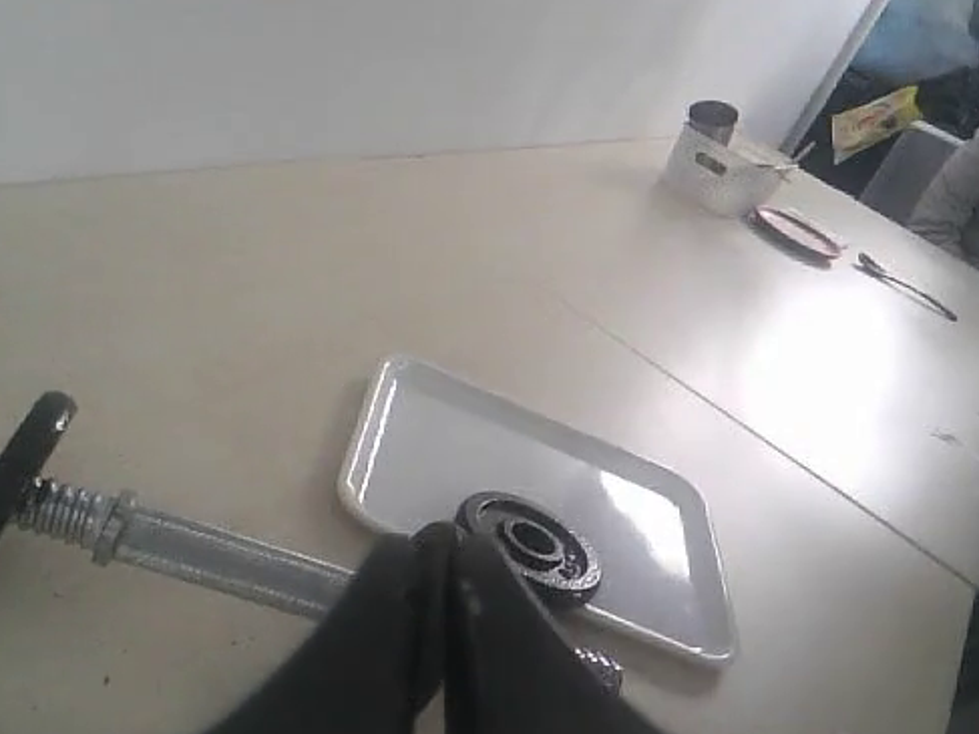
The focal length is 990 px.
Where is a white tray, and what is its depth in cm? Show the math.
Location: (441, 441)
Opposite edges: (357, 428), (723, 580)
Size in pixels = sqrt((723 - 357)^2 + (580 - 428)^2) = 396 px
Actual size: about 25.7 cm
Distance = focal length * actual size / size in pixels = 990 * 25.7 / 396 = 64.2 cm
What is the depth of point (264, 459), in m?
0.567
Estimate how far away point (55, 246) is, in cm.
66.8
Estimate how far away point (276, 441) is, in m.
0.585
